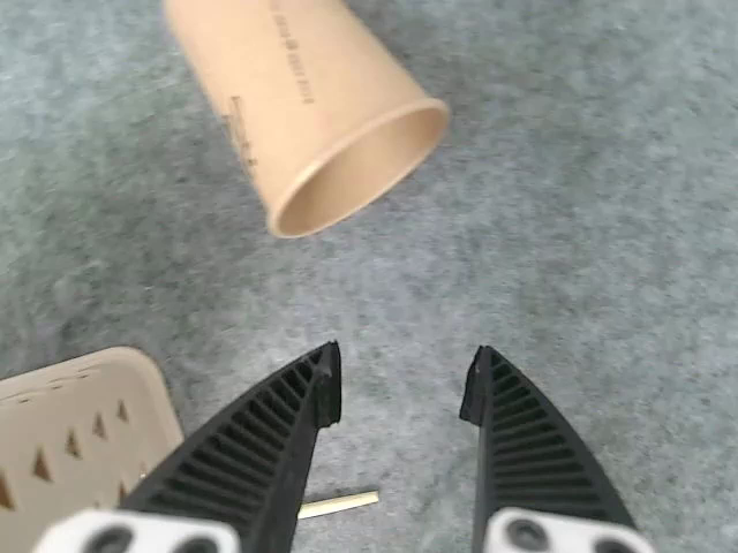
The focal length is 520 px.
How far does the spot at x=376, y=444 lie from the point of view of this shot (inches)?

About 9.1 in from the camera.

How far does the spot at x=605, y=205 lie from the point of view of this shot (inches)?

About 8.5 in from the camera.

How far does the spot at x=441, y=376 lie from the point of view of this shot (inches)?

About 8.9 in from the camera.

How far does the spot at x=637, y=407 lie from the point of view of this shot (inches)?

About 8.8 in from the camera.

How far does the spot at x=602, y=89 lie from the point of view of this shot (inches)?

About 8.4 in from the camera.

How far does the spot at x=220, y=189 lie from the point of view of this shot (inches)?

About 8.9 in from the camera.

